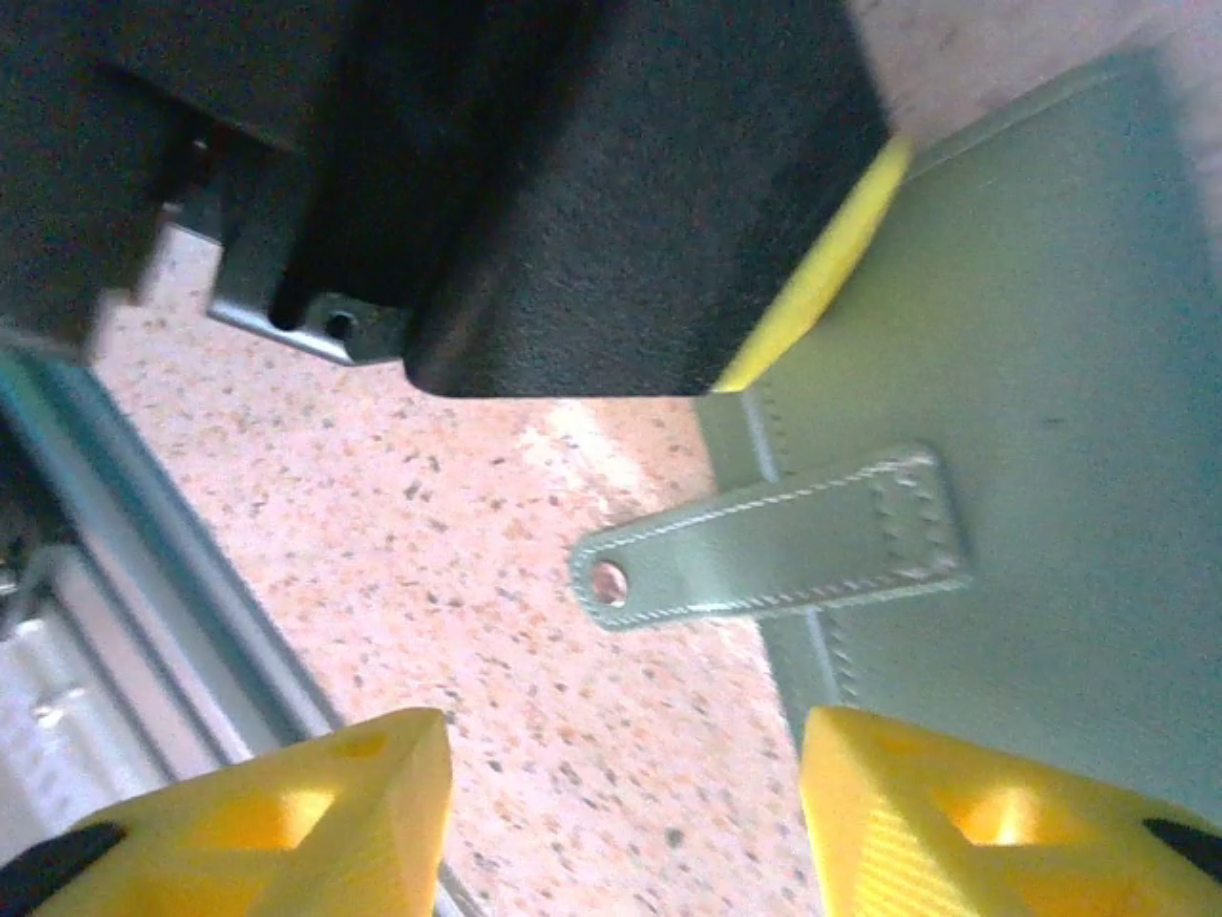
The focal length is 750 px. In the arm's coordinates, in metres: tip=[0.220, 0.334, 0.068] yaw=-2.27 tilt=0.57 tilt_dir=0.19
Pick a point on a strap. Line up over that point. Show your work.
Strap: pixel (860, 533)
Spot straight below the gripper: (757, 614)
Offset right in the picture ≈ 0.019 m
Offset up in the picture ≈ 0.017 m
Picture right, in the arm's axes = (cos(yaw), sin(yaw)) = (cos(-2.27), sin(-2.27)) = (-0.644, -0.765)
Picture up, in the arm's axes = (-sin(yaw), cos(yaw)) = (0.765, -0.644)
Move = offset right × picture right + offset up × picture up = 0.019 × (-0.644, -0.765) + 0.017 × (0.765, -0.644) = (0.001, -0.025) m
New position = tip + move = (0.220, 0.334) + (0.001, -0.025) = (0.221, 0.309) m
Distance to move = √(0.001² + (-0.025)²) = 0.025 m
Lined up before the move (within 0.02 m)? 0.025 ≥ 0.02, so no
